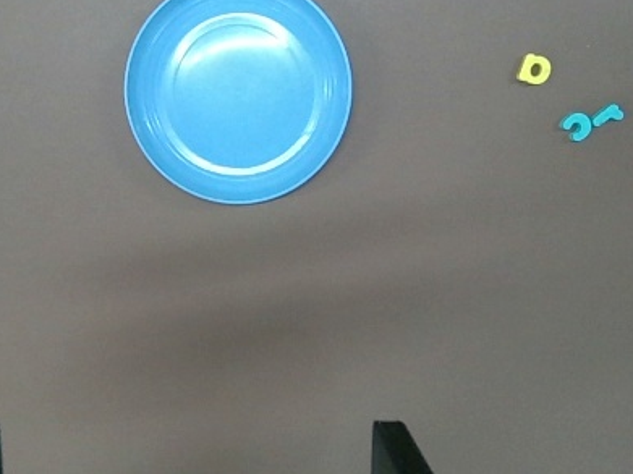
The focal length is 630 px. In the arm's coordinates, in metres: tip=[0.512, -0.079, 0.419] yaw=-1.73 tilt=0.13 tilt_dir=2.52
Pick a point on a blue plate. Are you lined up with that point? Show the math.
Blue plate: pixel (240, 78)
Going straight down, the gripper lands at: (243, 172)
Error right in the picture: about -0.002 m
Error up in the picture: about 0.085 m
Picture right, in the arm's axes = (cos(yaw), sin(yaw)) = (cos(-1.73), sin(-1.73)) = (-0.159, -0.987)
Picture up, in the arm's axes = (-sin(yaw), cos(yaw)) = (0.987, -0.159)
Move = error right * picture right + error up * picture up = -0.002 * (-0.159, -0.987) + 0.085 * (0.987, -0.159) = (0.084, -0.012) m
Target = tip + move = (0.512, -0.079) + (0.084, -0.012) = (0.596, -0.091) m
Distance to move = sqrt(0.084^2 + (-0.012)^2) = 0.085 m
Lined up (within 0.02 m)? 0.085 >= 0.02, so no
